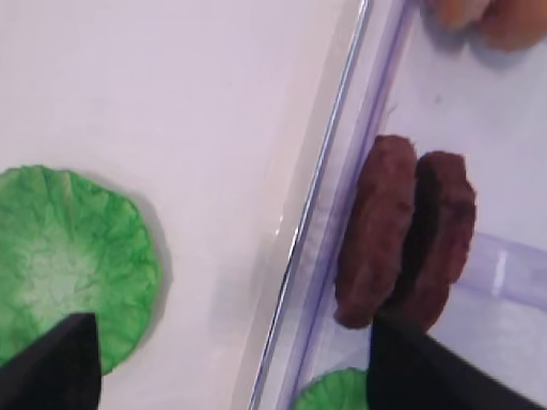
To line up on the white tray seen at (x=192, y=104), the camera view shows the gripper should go up.
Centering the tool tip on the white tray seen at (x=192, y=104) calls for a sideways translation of 2.3 centimetres to the left.
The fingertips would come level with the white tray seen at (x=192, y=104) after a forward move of 21.1 centimetres.
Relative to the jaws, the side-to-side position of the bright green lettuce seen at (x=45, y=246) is 10.5 centimetres to the left.
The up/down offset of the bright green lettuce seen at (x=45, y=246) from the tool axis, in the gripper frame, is 4.4 centimetres down.
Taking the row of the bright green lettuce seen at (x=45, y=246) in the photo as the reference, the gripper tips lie below it.
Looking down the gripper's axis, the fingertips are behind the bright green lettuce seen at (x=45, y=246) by 16.9 centimetres.
